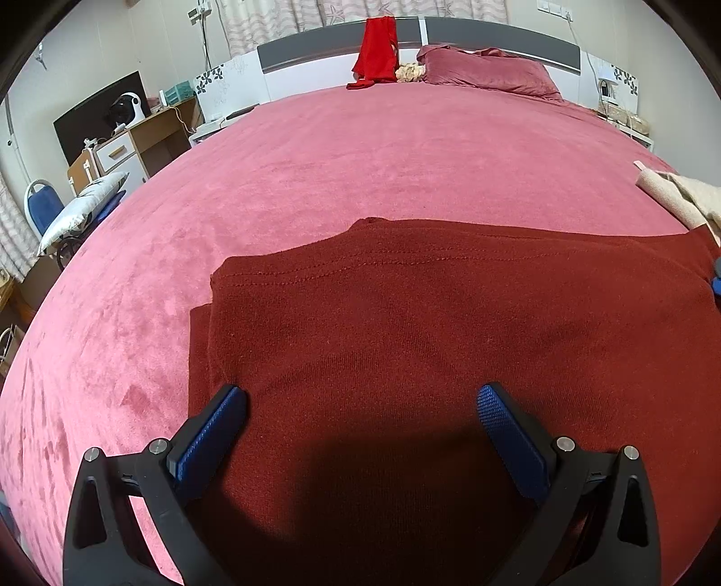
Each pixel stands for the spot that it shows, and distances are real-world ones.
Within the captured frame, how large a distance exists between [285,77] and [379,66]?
0.564m

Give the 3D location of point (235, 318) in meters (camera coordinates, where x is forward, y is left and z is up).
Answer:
(0.128, 0.060, -0.007)

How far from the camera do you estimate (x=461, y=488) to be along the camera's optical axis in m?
0.075

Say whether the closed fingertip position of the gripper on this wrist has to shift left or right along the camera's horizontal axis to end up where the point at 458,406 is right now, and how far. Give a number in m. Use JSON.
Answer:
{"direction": "right", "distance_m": 0.038}

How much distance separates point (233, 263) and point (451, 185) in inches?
7.13

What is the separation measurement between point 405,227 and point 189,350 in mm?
144

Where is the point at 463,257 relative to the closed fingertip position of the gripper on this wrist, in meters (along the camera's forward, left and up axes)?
(0.009, -0.056, 0.060)

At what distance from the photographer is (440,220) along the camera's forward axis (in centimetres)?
16.8

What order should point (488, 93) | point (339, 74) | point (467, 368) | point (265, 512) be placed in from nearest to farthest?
point (265, 512), point (467, 368), point (488, 93), point (339, 74)

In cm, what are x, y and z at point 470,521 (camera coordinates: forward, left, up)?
(6.6, -3.7, -7.1)

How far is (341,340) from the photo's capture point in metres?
0.117

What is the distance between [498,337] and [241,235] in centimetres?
19.4

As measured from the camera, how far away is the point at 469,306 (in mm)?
121

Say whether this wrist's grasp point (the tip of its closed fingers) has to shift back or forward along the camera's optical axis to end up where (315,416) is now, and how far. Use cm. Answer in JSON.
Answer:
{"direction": "back", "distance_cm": 3.3}

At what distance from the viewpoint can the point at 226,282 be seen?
142 mm

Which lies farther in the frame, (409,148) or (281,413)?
(409,148)

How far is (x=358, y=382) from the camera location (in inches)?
4.13

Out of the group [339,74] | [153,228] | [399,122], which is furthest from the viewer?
[339,74]

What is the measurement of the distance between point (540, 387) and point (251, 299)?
0.139 m

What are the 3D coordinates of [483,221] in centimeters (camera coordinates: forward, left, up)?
(17.4, -8.6, 5.7)

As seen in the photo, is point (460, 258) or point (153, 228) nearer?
point (460, 258)

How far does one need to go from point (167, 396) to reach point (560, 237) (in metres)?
0.261

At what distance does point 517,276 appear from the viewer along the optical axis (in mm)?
129

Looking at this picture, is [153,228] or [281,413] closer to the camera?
[281,413]

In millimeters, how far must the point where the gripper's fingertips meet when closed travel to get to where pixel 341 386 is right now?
27

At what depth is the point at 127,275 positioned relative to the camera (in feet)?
0.698

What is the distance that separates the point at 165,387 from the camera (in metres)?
0.122
